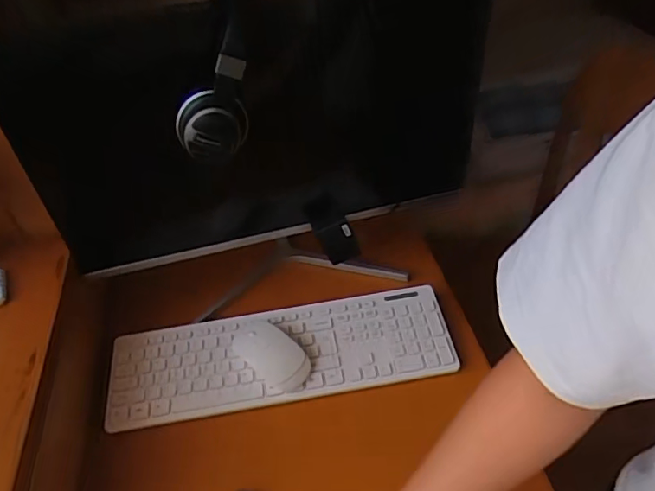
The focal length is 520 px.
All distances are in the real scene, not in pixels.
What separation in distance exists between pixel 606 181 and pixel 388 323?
1.416 ft

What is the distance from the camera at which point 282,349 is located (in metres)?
0.646

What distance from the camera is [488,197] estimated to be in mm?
1289

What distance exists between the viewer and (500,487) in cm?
41.3

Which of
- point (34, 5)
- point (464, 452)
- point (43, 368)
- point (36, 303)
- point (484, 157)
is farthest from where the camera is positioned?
point (484, 157)

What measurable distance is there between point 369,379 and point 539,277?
0.331 metres

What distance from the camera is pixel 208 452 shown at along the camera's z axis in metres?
0.600

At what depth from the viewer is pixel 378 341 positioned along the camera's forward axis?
0.668 metres

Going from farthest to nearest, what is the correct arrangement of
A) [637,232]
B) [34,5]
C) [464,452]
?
[34,5] → [464,452] → [637,232]

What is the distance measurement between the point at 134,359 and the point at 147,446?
0.385ft

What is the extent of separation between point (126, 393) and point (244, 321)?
0.168m

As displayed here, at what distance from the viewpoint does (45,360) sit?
0.546m

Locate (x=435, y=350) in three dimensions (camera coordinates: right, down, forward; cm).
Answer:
(13.7, 13.3, 65.5)

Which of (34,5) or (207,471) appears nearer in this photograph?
(207,471)

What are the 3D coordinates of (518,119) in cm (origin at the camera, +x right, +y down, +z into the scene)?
(51.4, -33.8, 139.0)

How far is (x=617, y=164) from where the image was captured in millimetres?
273

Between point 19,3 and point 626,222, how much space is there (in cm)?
73.1

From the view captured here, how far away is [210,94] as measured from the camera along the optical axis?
526 millimetres

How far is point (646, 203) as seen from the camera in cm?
24.7

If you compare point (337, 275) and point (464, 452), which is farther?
point (337, 275)

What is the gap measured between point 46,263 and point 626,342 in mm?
647

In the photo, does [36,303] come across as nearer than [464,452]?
No

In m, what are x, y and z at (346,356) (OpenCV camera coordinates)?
(0.024, 0.142, 0.660)
